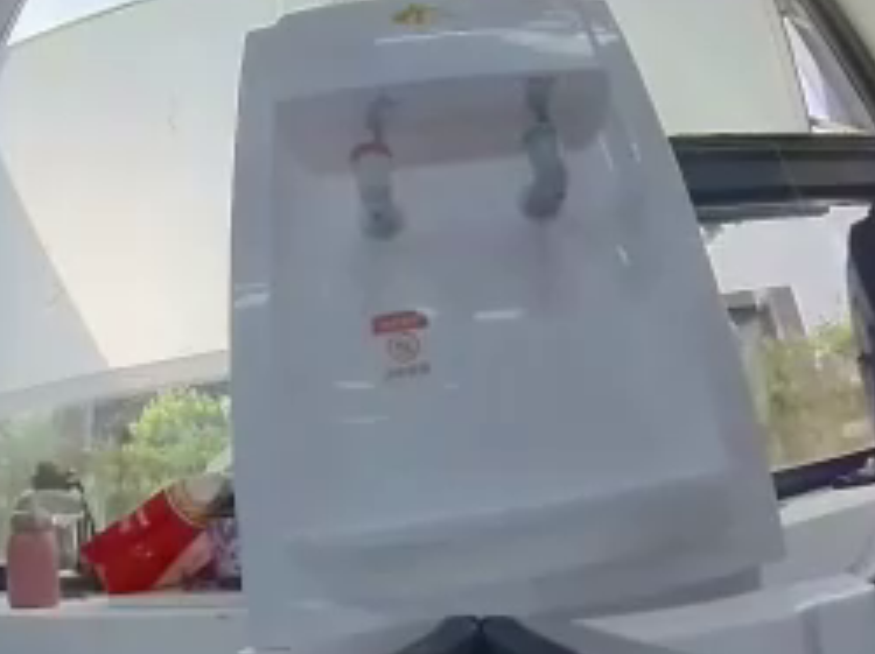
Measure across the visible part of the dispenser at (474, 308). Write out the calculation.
Actual size: about 29.3 cm
Endpoints: (231, 336), (711, 282)
Size in the image = sqrt((711 - 231)^2 + (336 - 282)^2) = 483 px
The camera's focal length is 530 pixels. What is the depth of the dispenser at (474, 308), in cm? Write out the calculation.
Depth = focal length * actual size / size in the image = 530 * 29.3 / 483 = 32.2 cm
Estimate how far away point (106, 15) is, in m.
1.245
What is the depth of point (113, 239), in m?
1.021
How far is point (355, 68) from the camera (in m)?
0.339
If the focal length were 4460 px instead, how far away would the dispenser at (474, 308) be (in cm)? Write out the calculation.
Depth = focal length * actual size / size in the image = 4460 * 29.3 / 483 = 270.6 cm
